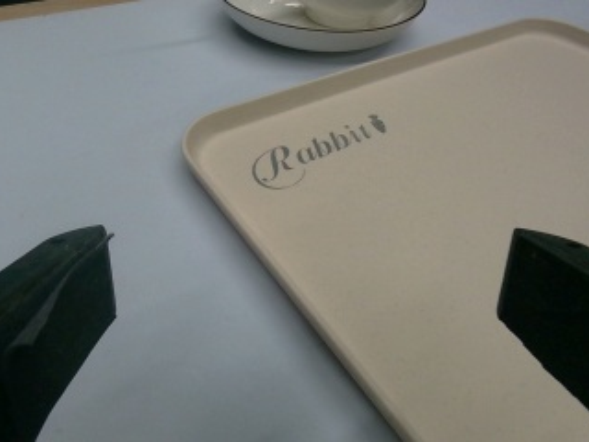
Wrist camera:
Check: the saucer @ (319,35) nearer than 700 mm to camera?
Yes.

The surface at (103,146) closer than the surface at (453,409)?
No.

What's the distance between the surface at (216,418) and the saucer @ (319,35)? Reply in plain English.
The distance is about 261 mm.

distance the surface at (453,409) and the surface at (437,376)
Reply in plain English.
Roughly 12 mm in a straight line.

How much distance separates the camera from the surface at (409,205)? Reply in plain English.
It's 217 mm away.

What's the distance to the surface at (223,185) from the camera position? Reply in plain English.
I'd say 212 mm.

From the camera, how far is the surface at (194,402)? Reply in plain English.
I'd estimate 139 mm.

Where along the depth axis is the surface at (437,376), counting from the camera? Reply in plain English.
The camera is 155 mm from the surface at (437,376).

